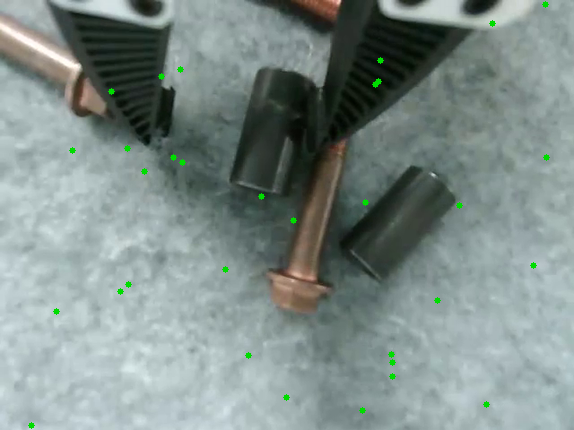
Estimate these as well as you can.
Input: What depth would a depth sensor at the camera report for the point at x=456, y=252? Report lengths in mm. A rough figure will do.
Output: around 133 mm
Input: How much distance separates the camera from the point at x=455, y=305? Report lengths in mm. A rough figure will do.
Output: around 133 mm
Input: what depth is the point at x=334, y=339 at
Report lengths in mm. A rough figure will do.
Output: around 129 mm
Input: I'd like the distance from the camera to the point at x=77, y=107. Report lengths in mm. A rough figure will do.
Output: around 104 mm
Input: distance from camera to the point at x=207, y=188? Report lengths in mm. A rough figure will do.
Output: around 121 mm
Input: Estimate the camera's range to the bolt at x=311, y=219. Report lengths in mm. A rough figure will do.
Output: around 117 mm
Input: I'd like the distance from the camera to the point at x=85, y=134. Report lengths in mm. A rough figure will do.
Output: around 116 mm
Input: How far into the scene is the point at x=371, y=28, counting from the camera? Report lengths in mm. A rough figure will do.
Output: around 82 mm
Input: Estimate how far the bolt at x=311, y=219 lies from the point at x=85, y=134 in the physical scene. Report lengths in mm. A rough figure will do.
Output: around 69 mm
